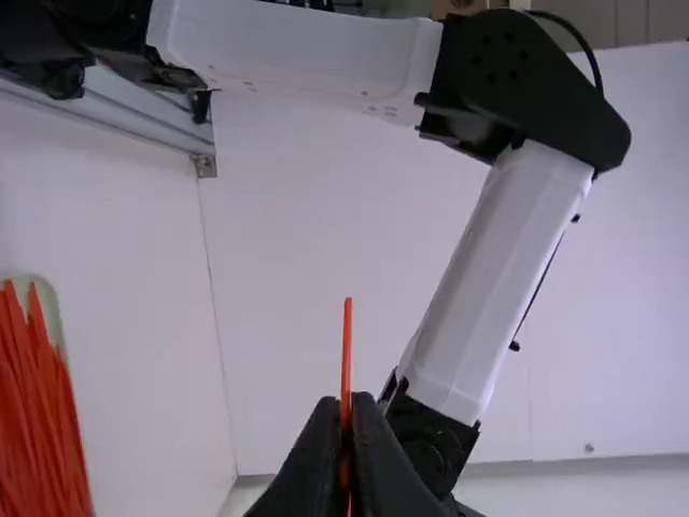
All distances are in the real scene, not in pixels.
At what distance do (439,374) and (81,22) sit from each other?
0.331 metres

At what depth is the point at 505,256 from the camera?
0.262m

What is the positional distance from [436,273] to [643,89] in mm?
488

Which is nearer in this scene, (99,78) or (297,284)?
(99,78)

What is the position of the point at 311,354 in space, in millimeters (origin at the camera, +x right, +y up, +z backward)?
(-68, -180, -835)

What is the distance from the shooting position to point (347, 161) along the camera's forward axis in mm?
785

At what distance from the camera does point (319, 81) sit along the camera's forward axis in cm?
28.0

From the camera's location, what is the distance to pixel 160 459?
0.589m

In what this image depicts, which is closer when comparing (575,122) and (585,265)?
(575,122)

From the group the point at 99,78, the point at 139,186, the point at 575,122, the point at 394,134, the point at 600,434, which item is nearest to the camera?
the point at 575,122

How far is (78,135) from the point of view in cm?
46.8

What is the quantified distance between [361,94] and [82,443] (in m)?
0.444

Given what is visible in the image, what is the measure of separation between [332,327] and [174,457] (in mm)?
345

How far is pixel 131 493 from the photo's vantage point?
1.693 ft

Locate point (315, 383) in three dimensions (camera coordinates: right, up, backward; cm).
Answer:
(-6.0, -24.0, -84.3)

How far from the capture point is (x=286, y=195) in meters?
0.797

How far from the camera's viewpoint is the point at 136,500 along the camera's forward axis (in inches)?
20.58
